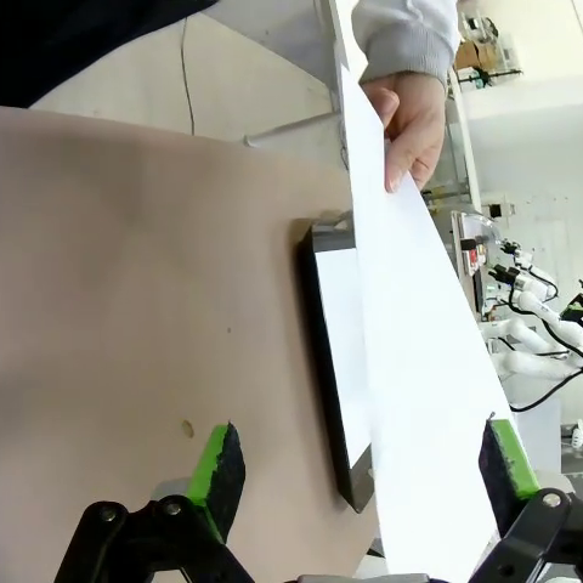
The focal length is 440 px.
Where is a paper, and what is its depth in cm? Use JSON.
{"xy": [337, 266], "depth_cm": 60.2}
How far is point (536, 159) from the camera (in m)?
4.28
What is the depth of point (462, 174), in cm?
416.5
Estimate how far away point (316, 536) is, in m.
0.48
